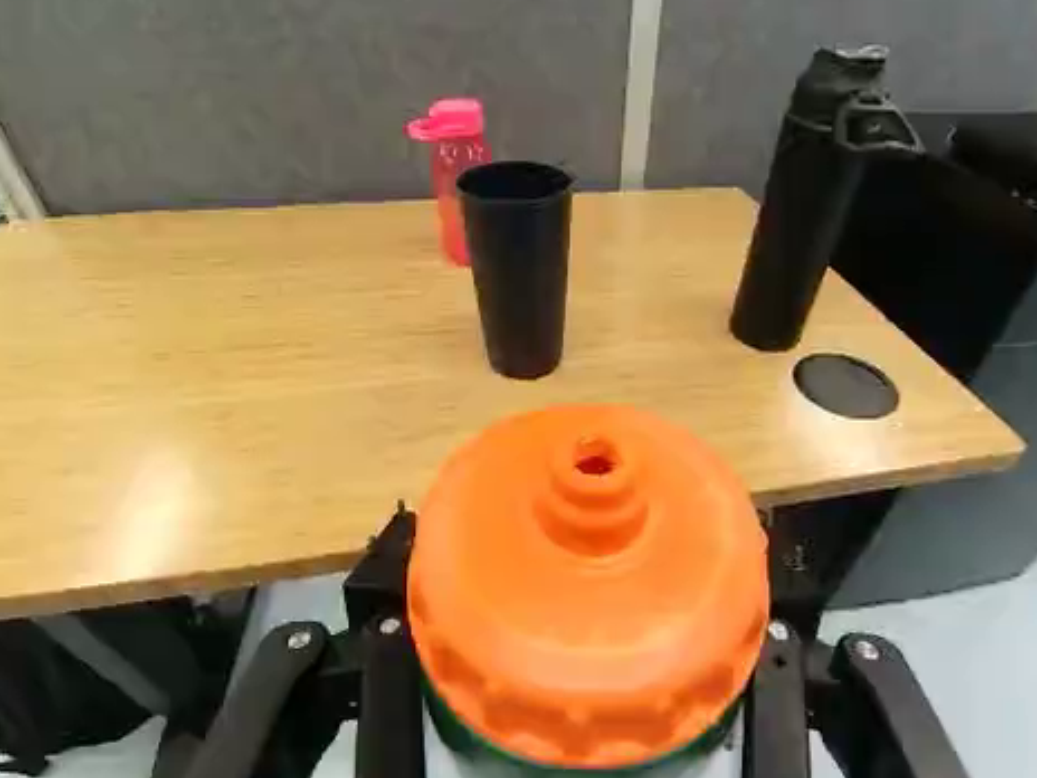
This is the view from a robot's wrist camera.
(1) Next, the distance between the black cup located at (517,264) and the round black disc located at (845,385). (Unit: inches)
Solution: I get 12.6 in.
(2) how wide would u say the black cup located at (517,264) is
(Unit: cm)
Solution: Maybe 7.7 cm.
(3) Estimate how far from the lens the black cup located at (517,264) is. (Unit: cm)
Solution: Approximately 40.3 cm.
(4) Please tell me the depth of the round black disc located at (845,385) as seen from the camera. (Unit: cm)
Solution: The depth is 49.5 cm.
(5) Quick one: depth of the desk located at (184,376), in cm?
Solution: Roughly 47.5 cm from the viewpoint.
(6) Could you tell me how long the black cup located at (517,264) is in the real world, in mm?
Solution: About 177 mm, I think.
